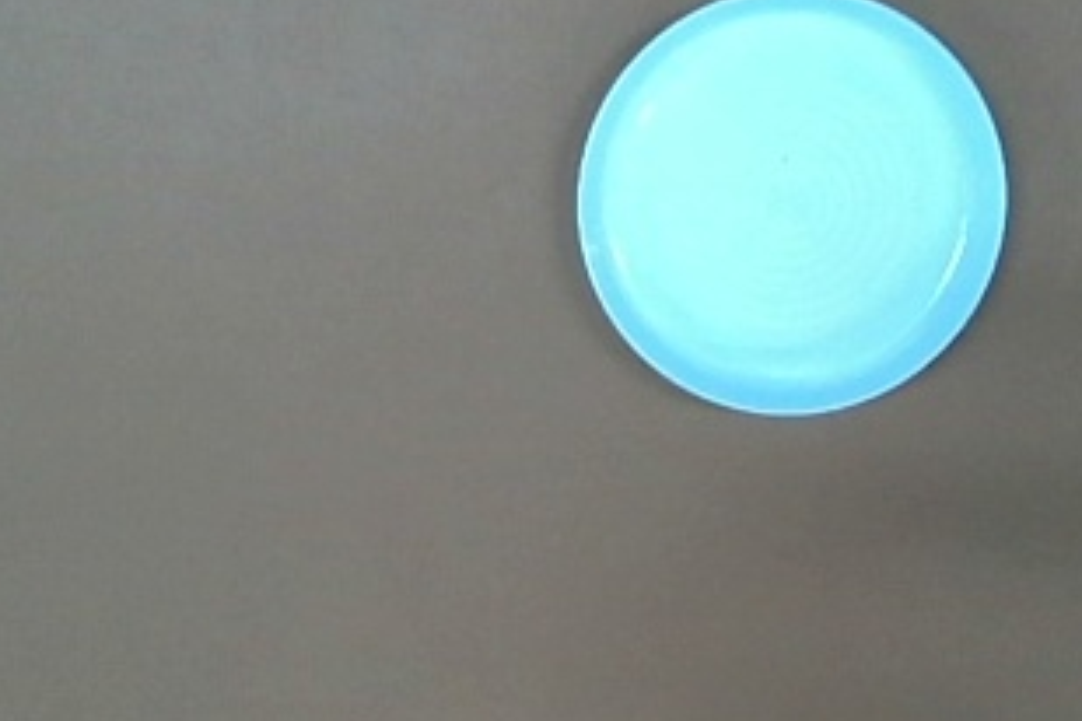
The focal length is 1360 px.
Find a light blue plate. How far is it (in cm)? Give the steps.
Pixel: (793, 176)
Endpoints: (639, 352), (944, 48)
Apparent span = sqrt((944 - 639)^2 + (352 - 48)^2) = 431 px
Real span: about 18.6 cm
Depth = focal length * real span / apparent span = 1360 * 18.6 / 431 = 58.7 cm
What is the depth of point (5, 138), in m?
0.629
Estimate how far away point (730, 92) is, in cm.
59.9
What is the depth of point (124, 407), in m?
0.649
